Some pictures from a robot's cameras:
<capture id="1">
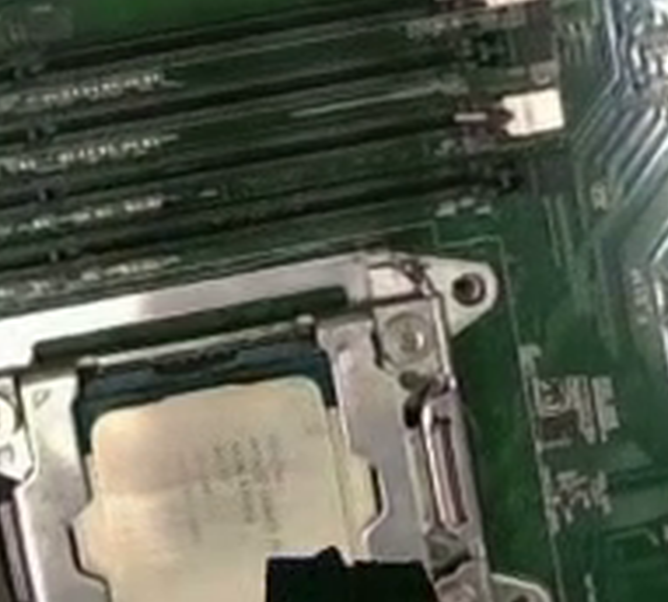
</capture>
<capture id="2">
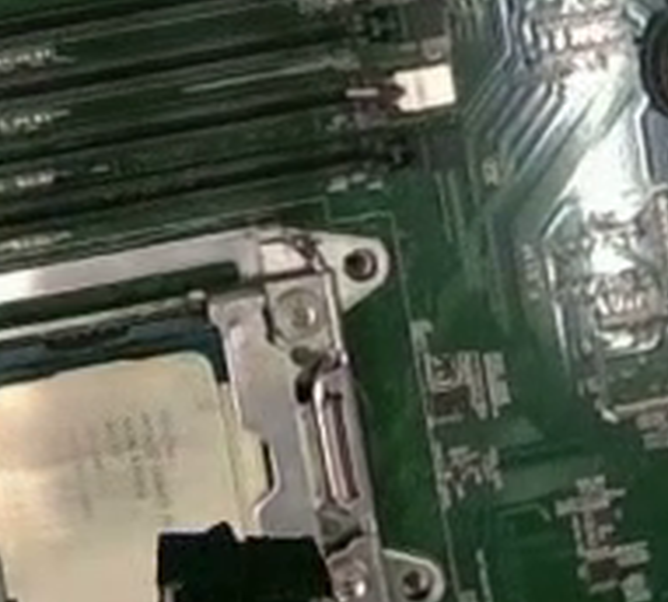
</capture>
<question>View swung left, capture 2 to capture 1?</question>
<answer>yes</answer>
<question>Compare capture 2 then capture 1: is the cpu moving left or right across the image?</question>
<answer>right</answer>
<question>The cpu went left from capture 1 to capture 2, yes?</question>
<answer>yes</answer>
